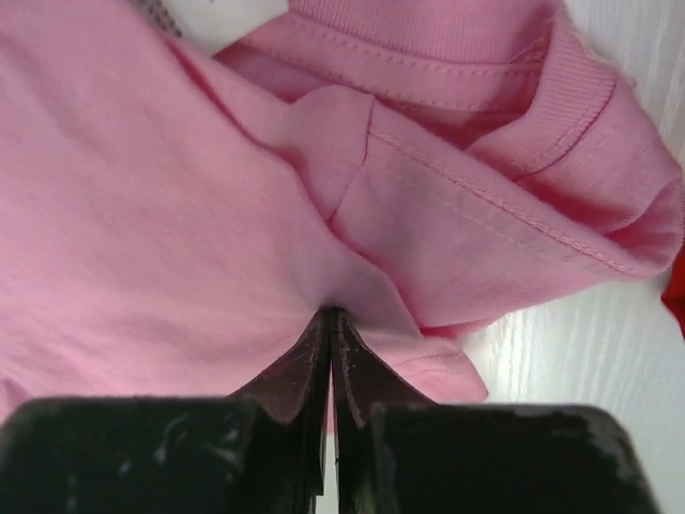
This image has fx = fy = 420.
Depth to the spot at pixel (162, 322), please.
Approx. 148mm.
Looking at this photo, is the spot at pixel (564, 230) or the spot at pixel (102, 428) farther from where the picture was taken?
The spot at pixel (564, 230).
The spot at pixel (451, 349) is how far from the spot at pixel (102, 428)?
Approx. 130mm.
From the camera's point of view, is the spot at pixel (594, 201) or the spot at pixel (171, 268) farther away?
The spot at pixel (171, 268).
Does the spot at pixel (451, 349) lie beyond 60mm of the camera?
Yes.
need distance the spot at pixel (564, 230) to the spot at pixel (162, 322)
Approx. 131mm.
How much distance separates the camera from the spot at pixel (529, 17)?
Approx. 88mm.
